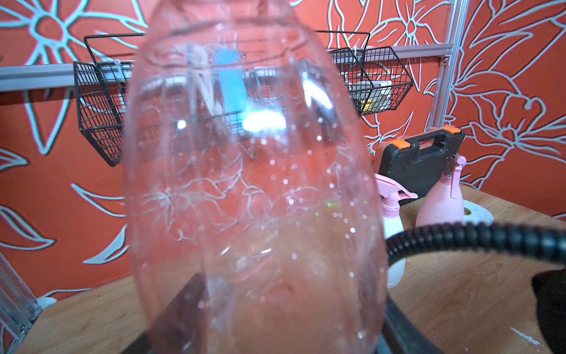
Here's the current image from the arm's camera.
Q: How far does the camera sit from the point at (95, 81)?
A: It's about 30.1 cm away.
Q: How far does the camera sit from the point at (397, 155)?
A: It's about 45.5 cm away.
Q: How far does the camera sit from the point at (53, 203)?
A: It's about 34.8 cm away.
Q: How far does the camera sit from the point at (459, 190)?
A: It's about 39.7 cm away.
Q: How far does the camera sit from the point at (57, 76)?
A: It's about 28.6 cm away.
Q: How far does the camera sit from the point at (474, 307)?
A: It's about 31.7 cm away.
